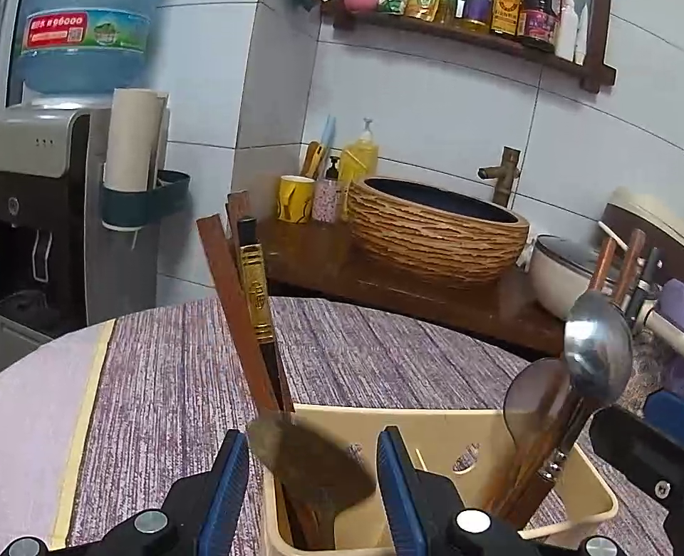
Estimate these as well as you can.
<question>How far are point (x=384, y=197) and point (x=453, y=319) from each other?
Options: 414 mm | 248 mm</question>
<answer>248 mm</answer>
<question>What's the camera's distance to point (x=92, y=361)?
Options: 1217 mm | 394 mm | 2140 mm | 692 mm</question>
<answer>394 mm</answer>
<question>Depth check: which is nearer the camera, point (x=154, y=348) or point (x=237, y=462)?
Options: point (x=237, y=462) | point (x=154, y=348)</question>
<answer>point (x=237, y=462)</answer>
